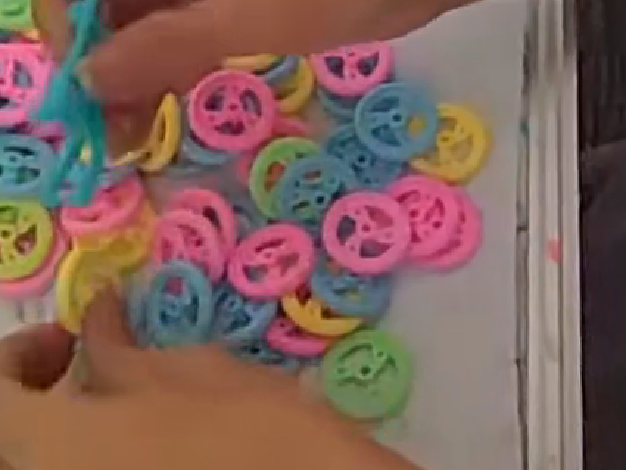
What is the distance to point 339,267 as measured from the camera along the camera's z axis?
355 mm

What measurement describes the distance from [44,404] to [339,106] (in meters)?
0.15

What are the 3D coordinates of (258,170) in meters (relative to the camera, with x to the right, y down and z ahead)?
(-0.019, -0.022, 0.369)

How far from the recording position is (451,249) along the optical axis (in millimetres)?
363

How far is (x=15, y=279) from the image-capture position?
1.212 ft

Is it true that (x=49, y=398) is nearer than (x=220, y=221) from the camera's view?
Yes

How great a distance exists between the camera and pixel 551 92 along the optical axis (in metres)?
0.38

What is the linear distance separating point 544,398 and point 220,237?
0.12 meters

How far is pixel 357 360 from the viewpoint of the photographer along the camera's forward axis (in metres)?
0.35

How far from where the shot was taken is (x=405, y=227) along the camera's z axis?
36.2cm

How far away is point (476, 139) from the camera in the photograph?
0.38 metres

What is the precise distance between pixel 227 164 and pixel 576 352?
0.449 feet

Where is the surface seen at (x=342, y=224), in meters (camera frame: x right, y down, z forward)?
(0.010, -0.003, 0.361)

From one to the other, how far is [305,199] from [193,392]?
0.10 meters

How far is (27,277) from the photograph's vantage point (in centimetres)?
37.1

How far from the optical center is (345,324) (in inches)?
13.81

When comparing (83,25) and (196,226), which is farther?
(196,226)

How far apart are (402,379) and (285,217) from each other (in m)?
0.07

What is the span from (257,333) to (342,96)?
0.09m

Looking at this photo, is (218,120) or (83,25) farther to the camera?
(218,120)

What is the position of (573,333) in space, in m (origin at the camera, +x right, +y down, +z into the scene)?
(0.090, 0.034, 0.368)
